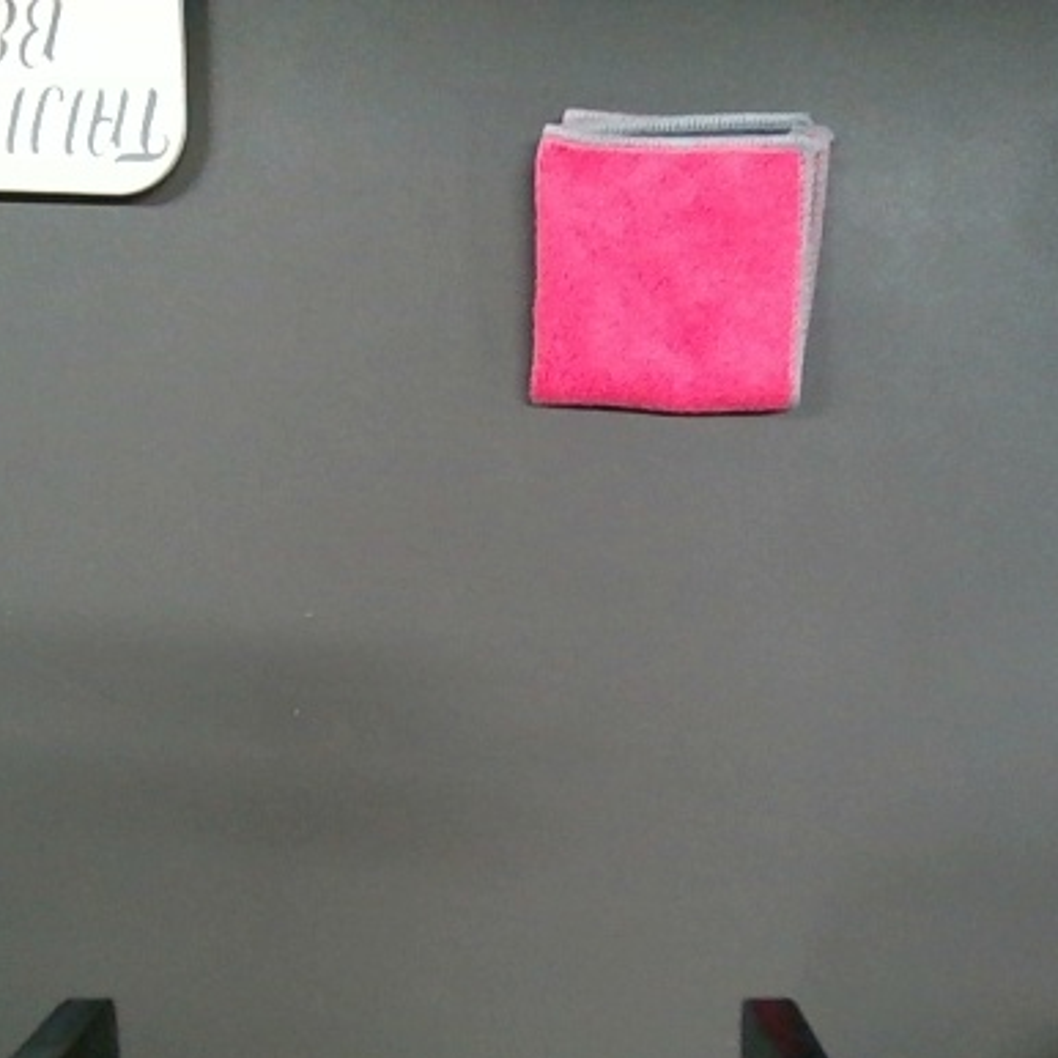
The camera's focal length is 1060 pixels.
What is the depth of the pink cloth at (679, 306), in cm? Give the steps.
Real size ~ 12.4 cm
Edge pixels: (678, 412), (682, 119)
Size in pixels = sqrt((682 - 678)**2 + (412 - 119)**2) = 293 px
Depth = focal length * real size / size in pixels = 1060 * 12.4 / 293 = 44.9 cm
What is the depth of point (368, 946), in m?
0.584
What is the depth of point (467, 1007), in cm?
58.5
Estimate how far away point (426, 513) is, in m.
0.518
